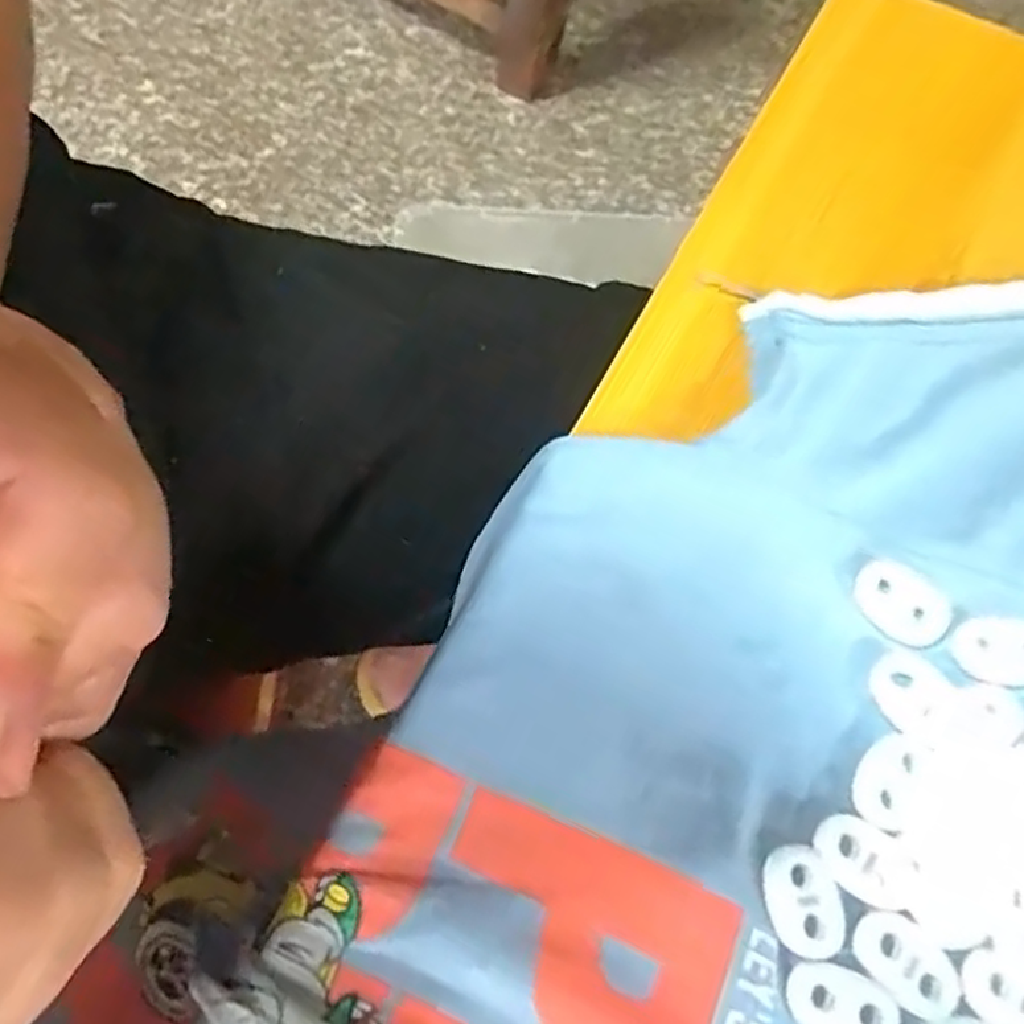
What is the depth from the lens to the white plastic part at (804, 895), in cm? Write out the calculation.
Opposite edges: (785, 845), (822, 960)
Physical size across the line of sight ≈ 2.6 cm
Size in the image = √((822 − 785)² + (960 − 845)²) = 121 px
Focal length ≈ 880 px
Distance from the camera = focal length × physical size ÷ size in the image = 880 × 2.6 ÷ 121 = 18.9 cm
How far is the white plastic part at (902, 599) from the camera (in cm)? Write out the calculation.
Opposite edges: (858, 570), (944, 636)
Physical size across the line of sight ≈ 2.7 cm
Size in the image = √((944 − 858)² + (636 − 570)²) = 108 px
Distance from the camera = focal length × physical size ÷ size in the image = 880 × 2.7 ÷ 108 = 22.0 cm
